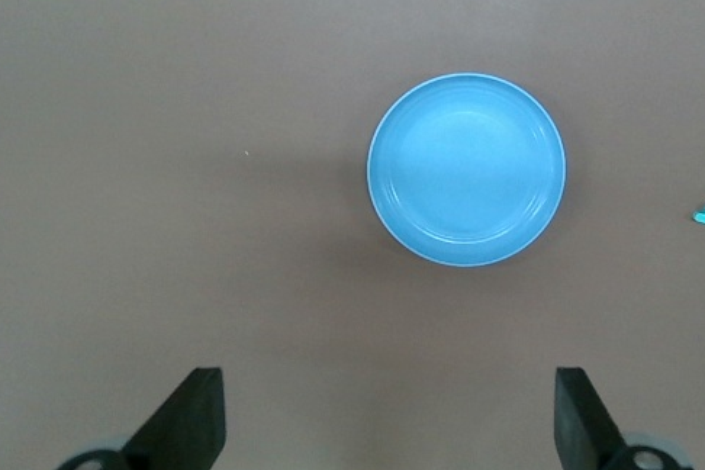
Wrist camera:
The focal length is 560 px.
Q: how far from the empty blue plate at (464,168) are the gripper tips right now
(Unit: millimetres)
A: approximately 418 millimetres
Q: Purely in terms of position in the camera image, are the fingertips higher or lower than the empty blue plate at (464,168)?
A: lower
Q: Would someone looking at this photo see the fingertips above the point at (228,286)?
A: no
